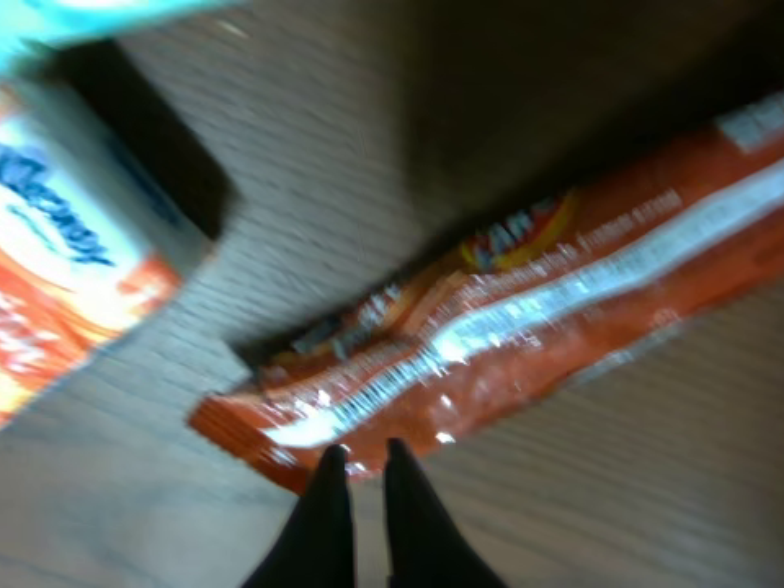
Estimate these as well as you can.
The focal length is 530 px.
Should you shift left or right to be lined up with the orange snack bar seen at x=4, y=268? Left
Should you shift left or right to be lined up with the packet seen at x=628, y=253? Right
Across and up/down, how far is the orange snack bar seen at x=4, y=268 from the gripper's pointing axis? Left: 73 mm; up: 30 mm
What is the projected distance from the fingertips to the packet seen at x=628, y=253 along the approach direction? 39 mm
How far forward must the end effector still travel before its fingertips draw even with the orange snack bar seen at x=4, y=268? 29 mm
